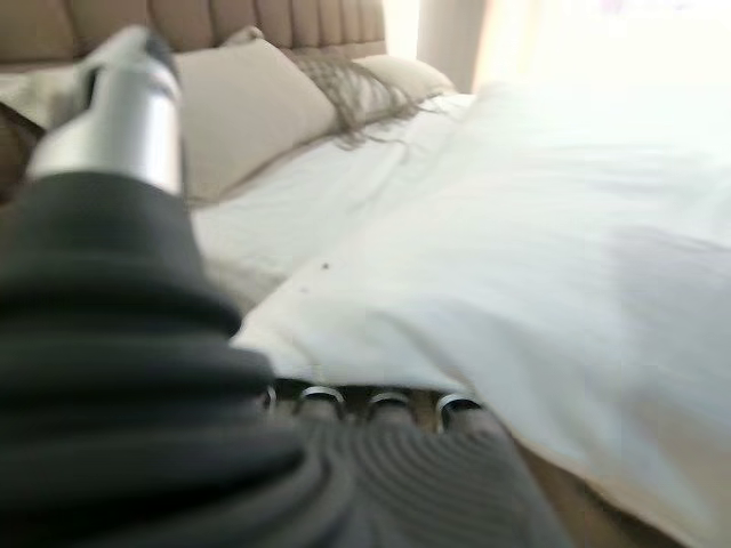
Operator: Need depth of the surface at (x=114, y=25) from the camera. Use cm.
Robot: Looking through the camera, the surface at (x=114, y=25) is about 69.0cm away.
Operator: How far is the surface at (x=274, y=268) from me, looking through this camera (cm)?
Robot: The range from the camera to the surface at (x=274, y=268) is 48.1cm.
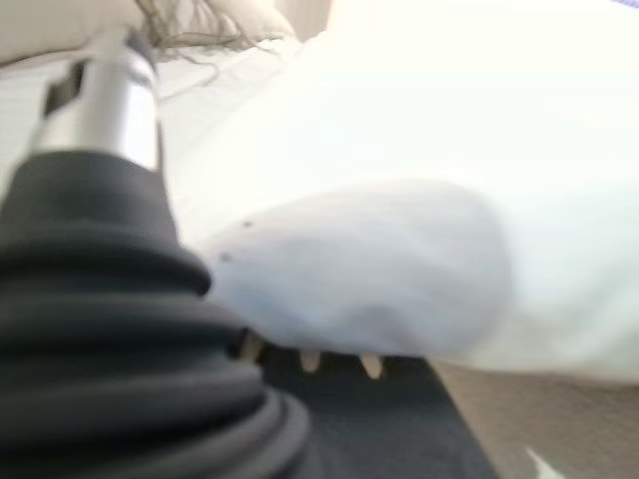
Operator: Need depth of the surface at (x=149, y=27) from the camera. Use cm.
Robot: Looking through the camera, the surface at (x=149, y=27) is about 75.9cm away.
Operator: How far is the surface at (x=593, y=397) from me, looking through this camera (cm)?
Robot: The range from the camera to the surface at (x=593, y=397) is 19.7cm.
